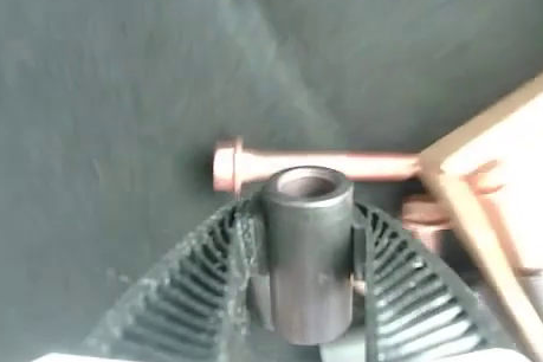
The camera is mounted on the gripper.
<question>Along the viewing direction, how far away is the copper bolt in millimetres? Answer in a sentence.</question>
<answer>Looking through the camera, the copper bolt is about 215 millimetres away.</answer>
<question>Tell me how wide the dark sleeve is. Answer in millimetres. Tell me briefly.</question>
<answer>Width-wise, the dark sleeve comes in at 19 millimetres.</answer>
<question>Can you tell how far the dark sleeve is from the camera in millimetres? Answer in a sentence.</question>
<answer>The camera's distance to the dark sleeve comes out to 122 millimetres.</answer>
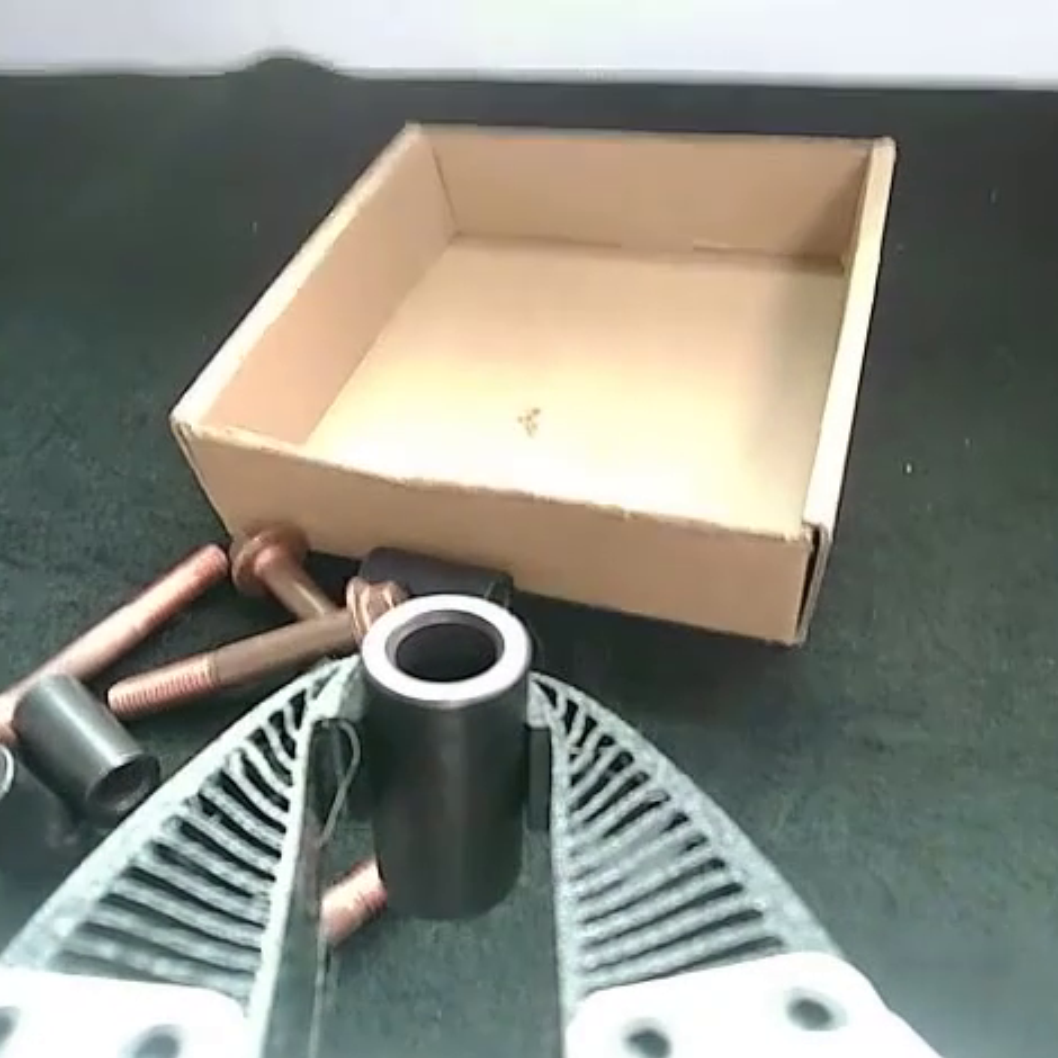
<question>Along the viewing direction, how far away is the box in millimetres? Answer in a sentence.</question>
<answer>Looking through the camera, the box is about 322 millimetres away.</answer>
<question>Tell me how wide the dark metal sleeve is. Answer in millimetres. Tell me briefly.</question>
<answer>Width-wise, the dark metal sleeve comes in at 19 millimetres.</answer>
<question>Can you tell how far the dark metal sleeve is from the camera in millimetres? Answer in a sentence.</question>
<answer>The camera's distance to the dark metal sleeve comes out to 114 millimetres.</answer>
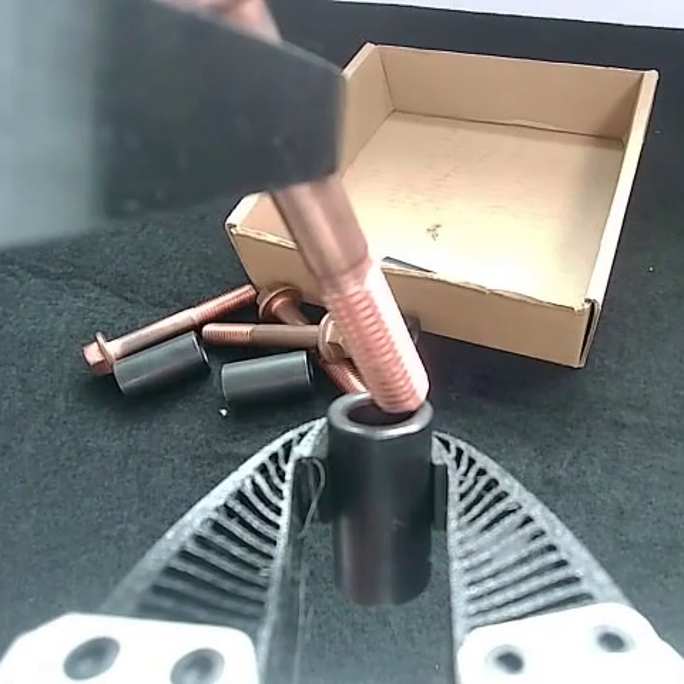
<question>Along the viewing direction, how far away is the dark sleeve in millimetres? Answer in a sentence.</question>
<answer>Looking through the camera, the dark sleeve is about 118 millimetres away.</answer>
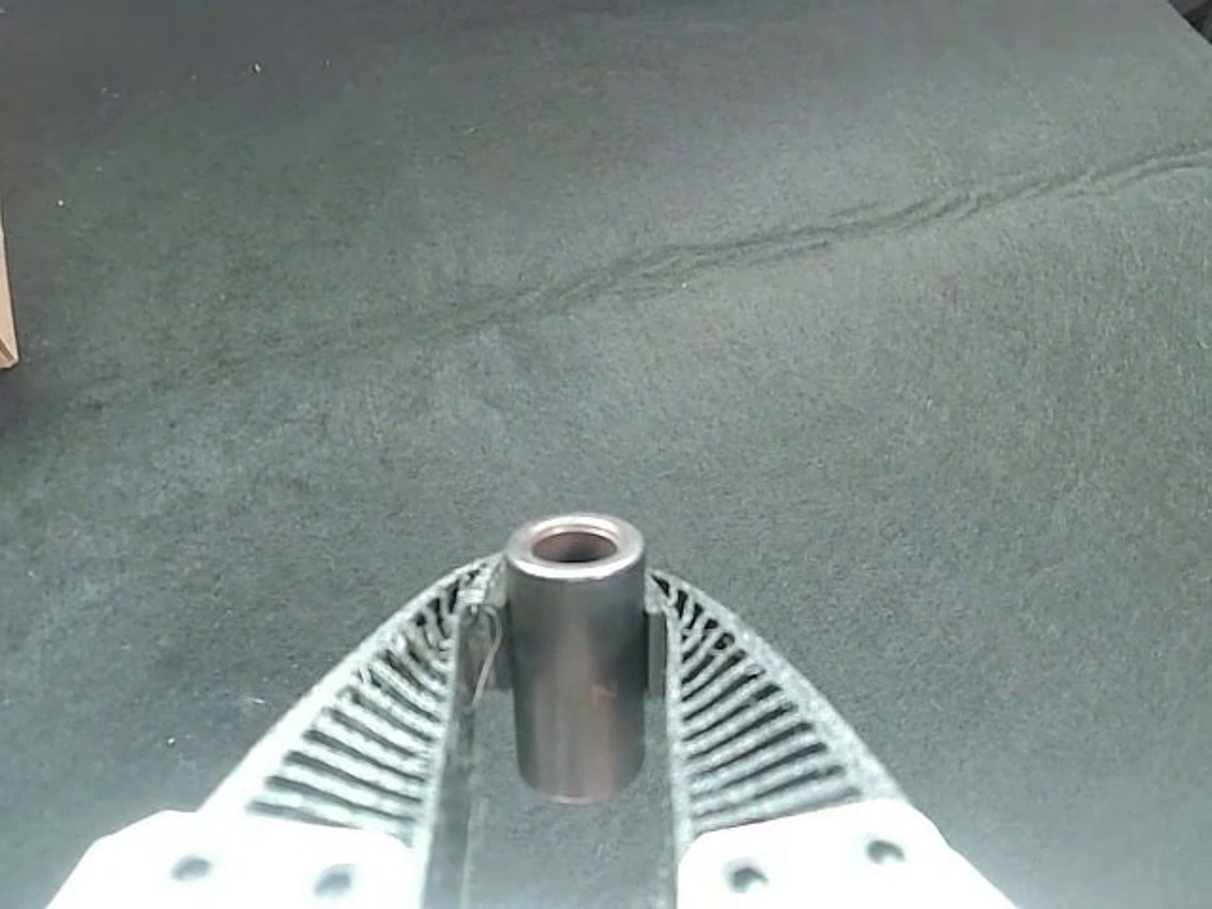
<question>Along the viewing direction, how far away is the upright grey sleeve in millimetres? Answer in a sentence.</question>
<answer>Looking through the camera, the upright grey sleeve is about 118 millimetres away.</answer>
